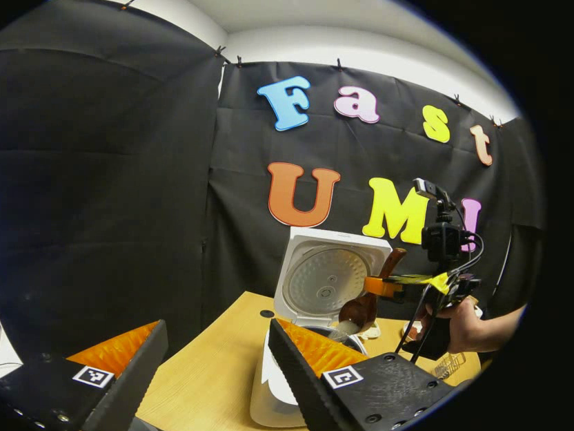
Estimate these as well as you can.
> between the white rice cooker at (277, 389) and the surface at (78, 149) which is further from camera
surface at (78, 149)
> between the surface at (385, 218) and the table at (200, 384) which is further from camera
surface at (385, 218)
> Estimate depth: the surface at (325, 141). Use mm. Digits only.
942
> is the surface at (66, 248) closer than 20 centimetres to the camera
No
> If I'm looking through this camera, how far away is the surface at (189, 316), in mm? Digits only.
895
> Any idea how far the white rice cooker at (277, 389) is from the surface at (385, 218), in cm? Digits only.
87.6
